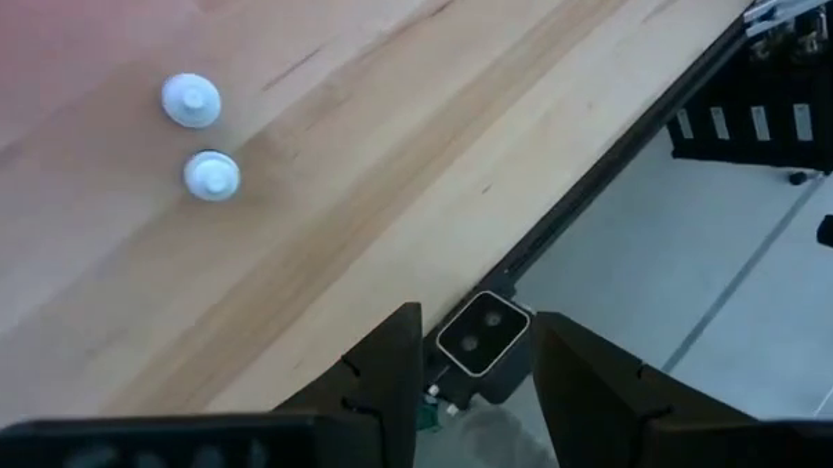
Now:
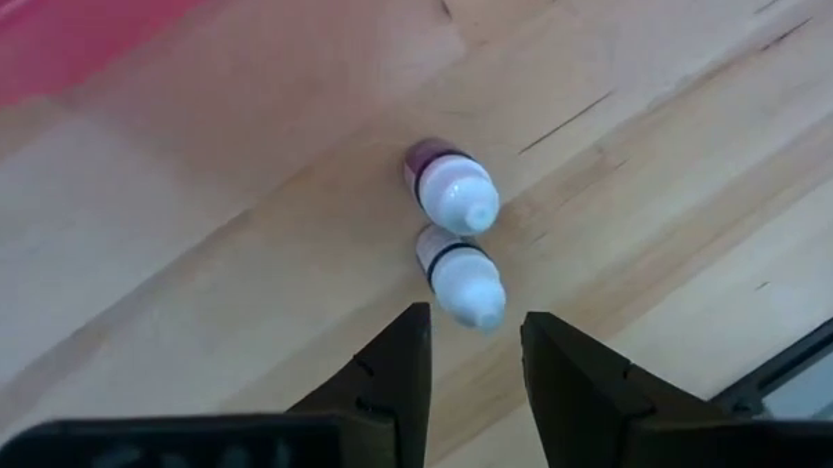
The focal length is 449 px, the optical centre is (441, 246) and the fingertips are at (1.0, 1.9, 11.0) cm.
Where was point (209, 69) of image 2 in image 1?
out of view
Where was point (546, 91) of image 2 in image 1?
[274, 43]
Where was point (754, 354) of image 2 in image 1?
[496, 248]
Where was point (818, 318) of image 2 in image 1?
[539, 210]
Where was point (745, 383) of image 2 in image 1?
[498, 270]
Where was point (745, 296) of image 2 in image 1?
[475, 198]
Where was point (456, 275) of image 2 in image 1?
[203, 172]
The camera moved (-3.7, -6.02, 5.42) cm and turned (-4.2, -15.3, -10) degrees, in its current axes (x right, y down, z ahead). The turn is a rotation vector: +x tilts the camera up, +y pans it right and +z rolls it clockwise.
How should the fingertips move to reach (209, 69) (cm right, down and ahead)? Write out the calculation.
In image 1: out of view, so can't triangulate
Depth by eye ≈ 11.3 cm
Right of the camera = (x - centre x) * depth / focal length = (209 - 441) * 11.3 / 449 = -5.8 cm
Down from the camera = (y - centre y) * depth / focal length = (69 - 246) * 11.3 / 449 = -4.5 cm
From the fingertips = (right, down, depth) - fingertips = (-5.8, -4.5, 11.3) - (1.0, 1.9, 11.0) = (-6.8, -6.4, 0.3) cm
Would closing now pinch that exact spot? no
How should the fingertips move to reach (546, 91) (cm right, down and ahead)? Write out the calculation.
In image 1: (274, 43)
Lens distortion: small
Without the rotation = (274, 43) rotated by (4.2, 15.3, 10) degrees = (436, -2)
Disparity in x = 436 - 546 = -110 px
Pixels from centre = 436 - 441 = -5 px
Depth = (focal length * move right - pixels from centre * move ahead) / disparity = (449 * (-3.7) - (-5) * 5.42) / (-110) = (-1661.3 - (-27.1)) / (-110) = -1634.2 / (-110) = 14.9 cm
Right of the camera = (x - centre x) * depth / focal length = (546 - 441) * 14.9 / 449 = 3.5 cm
Down from the camera = (y - centre y) * depth / focal length = (91 - 246) * 14.9 / 449 = -5.1 cm
From the fingertips = (right, down, depth) - fingertips = (3.5, -5.1, 14.9) - (1.0, 1.9, 11.0) = (2.5, -7.0, 3.9) cm
Would closing now pinch that exact spot? no
